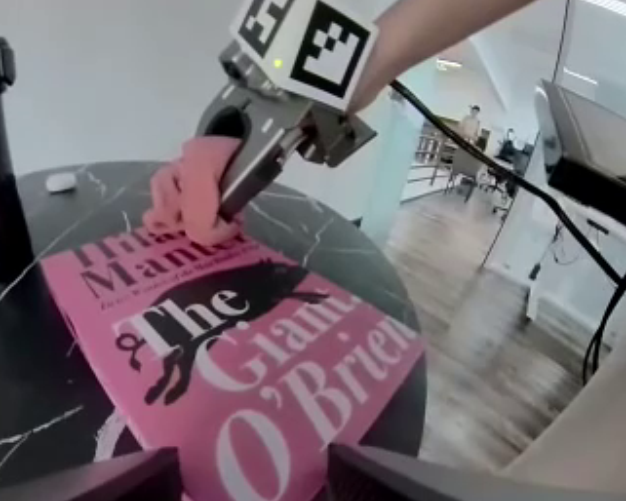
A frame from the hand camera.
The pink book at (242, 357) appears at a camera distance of 140 millimeters.
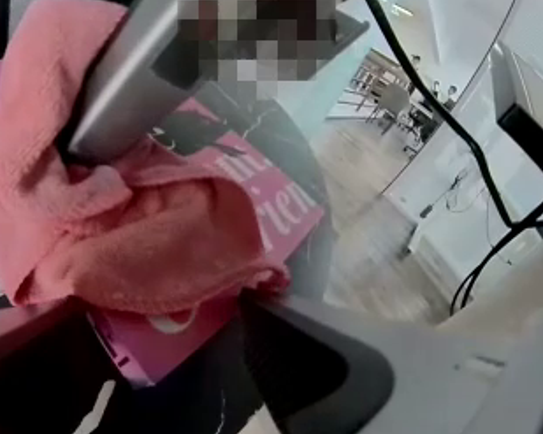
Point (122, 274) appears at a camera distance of 94 millimeters.
